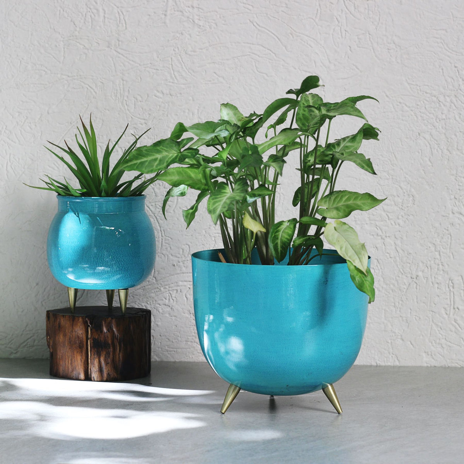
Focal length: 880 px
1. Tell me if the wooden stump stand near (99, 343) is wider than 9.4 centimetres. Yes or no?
yes
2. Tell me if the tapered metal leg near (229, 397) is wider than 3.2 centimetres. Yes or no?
no
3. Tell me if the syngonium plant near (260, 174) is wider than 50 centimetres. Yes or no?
no
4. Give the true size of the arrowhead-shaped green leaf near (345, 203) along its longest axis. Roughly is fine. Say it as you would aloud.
nine centimetres
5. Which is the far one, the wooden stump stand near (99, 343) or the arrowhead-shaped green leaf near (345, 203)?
the wooden stump stand
